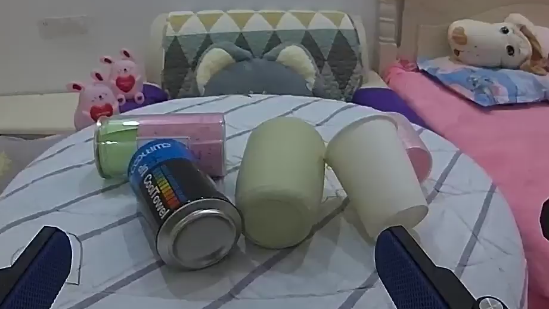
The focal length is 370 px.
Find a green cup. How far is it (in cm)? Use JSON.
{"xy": [280, 184], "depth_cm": 25.9}
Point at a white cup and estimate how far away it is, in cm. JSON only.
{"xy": [366, 154], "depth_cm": 28.4}
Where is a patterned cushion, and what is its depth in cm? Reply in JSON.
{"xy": [326, 33], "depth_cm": 114.8}
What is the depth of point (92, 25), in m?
1.375
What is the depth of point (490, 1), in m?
1.114
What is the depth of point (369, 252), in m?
0.258
